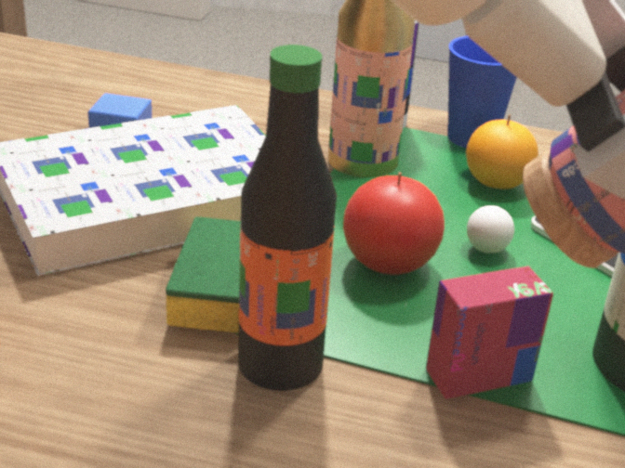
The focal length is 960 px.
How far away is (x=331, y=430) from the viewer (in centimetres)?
62.8

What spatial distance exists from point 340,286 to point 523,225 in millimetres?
196

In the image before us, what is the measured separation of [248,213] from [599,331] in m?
0.279

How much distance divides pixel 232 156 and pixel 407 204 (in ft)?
0.627

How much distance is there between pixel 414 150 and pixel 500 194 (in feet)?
0.355

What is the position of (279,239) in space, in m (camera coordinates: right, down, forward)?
(-0.020, 0.003, 0.586)

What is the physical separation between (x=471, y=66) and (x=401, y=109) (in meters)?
0.088

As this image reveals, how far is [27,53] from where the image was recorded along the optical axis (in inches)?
43.58

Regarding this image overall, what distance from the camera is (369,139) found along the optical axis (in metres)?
0.885

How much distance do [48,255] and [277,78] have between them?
0.287 metres

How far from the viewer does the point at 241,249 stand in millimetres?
616

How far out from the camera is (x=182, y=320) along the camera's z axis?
0.699 m

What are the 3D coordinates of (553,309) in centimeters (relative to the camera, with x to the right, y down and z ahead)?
(18.9, 6.0, 74.7)

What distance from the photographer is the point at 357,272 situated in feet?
2.543

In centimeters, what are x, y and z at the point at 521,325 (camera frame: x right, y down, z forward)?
(14.0, 6.1, 63.8)

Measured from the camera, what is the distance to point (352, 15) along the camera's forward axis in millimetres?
834

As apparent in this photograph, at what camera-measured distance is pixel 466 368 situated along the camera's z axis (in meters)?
0.643

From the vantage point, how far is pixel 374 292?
753 mm
